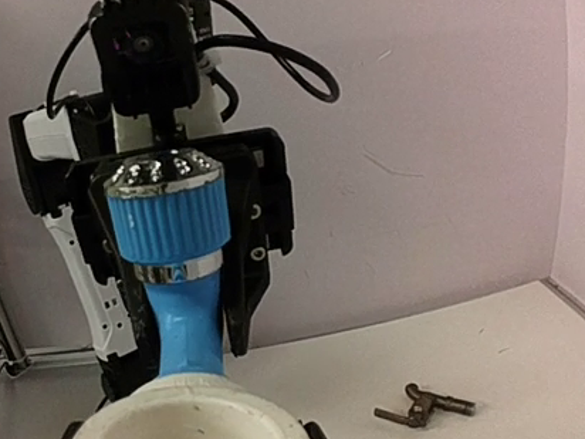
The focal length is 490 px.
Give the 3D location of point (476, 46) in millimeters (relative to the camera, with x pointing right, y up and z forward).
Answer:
(309, 277, 736)

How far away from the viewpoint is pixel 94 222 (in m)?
0.203

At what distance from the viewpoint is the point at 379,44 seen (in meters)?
0.702

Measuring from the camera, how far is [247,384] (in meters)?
0.738

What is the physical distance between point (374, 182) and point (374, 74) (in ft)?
0.561

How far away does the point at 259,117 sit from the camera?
0.703 metres

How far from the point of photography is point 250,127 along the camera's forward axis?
70.7cm

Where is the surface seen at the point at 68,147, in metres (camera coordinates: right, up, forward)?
(-0.208, 0.067, 0.420)

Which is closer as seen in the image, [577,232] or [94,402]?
[94,402]

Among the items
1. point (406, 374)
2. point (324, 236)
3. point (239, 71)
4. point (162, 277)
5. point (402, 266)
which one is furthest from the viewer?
point (402, 266)

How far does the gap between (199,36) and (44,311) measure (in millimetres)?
671

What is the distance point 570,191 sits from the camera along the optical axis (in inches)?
33.59

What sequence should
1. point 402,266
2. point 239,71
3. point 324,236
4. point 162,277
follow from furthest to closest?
point 402,266
point 324,236
point 239,71
point 162,277

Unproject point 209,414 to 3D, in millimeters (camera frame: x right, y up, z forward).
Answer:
(-12, -30, 71)

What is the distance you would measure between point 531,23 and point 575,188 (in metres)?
0.316

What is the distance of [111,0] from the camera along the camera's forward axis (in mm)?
153

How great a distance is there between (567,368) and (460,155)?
15.49 inches

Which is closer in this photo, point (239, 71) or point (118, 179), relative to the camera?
point (118, 179)

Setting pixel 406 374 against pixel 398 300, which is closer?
pixel 406 374

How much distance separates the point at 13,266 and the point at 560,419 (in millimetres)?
869

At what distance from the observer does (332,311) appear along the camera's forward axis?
0.853m

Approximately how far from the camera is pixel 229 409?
0.071m

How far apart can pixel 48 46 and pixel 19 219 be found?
0.905 feet
